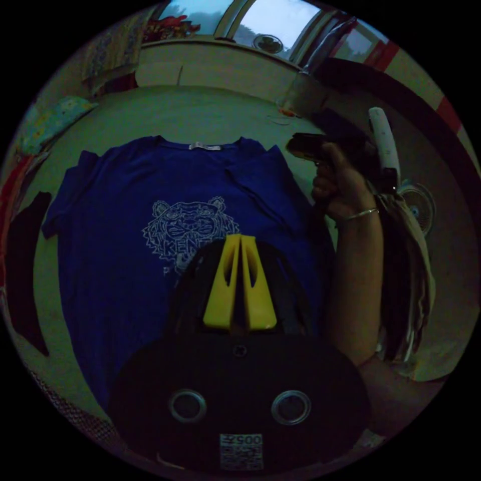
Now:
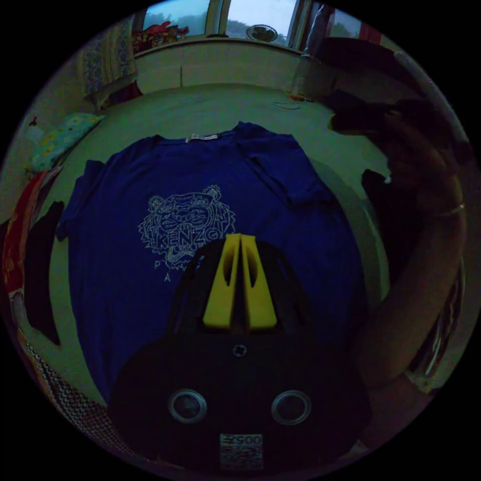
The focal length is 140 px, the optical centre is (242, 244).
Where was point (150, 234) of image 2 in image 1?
[156, 240]
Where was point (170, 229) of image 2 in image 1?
[178, 236]
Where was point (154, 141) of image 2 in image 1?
[156, 141]
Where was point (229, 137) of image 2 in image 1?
[230, 150]
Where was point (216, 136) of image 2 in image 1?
[218, 148]
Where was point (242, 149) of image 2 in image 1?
[243, 165]
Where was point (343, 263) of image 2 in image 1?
[325, 271]
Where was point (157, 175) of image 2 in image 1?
[161, 179]
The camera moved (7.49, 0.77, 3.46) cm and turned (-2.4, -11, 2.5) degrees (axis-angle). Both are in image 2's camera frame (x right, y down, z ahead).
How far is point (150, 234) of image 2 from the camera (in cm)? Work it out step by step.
Same point in image 1: (156, 240)
Lens distortion: too large to triangulate
Depth by eye ≈ 28.7 cm
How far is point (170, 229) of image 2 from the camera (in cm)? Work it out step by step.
Same point in image 1: (178, 236)
Lens distortion: too large to triangulate
Depth by eye ≈ 29.9 cm
